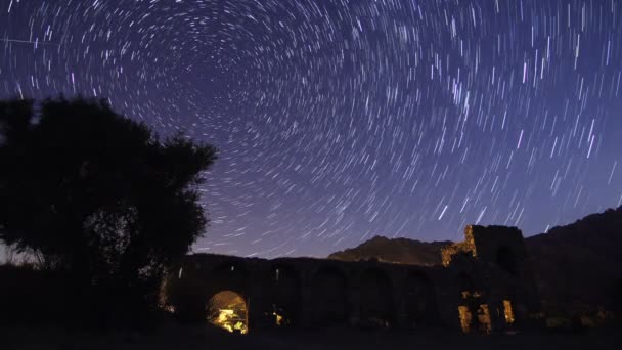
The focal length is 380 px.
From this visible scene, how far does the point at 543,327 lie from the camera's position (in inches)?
1030

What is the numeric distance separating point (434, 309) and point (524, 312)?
7772 mm

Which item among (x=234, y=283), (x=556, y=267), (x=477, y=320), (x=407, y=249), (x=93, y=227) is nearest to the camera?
(x=93, y=227)

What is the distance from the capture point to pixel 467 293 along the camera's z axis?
3316 cm

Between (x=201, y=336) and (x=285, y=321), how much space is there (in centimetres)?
1470

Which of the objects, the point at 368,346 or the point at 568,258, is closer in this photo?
the point at 368,346

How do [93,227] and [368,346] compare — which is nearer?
[93,227]

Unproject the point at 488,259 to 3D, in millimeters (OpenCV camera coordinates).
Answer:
(15834, 7529, 33688)

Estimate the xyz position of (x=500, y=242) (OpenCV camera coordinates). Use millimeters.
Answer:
(17447, 6160, 34719)

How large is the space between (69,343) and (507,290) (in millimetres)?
33044

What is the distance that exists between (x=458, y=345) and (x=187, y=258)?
1686cm

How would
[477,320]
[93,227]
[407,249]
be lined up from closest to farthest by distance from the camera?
[93,227]
[477,320]
[407,249]

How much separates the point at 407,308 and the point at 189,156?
23.6 meters

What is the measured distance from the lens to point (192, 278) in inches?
961

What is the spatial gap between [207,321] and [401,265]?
18590mm

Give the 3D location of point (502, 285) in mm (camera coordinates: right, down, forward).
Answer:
(16460, 9437, 32406)

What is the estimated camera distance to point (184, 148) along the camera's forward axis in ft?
51.0

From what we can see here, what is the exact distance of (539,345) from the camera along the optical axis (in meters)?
17.9

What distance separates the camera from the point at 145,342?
11.0 metres

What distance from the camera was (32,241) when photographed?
1132 cm

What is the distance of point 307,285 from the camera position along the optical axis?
28.2m

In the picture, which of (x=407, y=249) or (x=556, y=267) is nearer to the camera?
(x=556, y=267)

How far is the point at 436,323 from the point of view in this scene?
30656mm
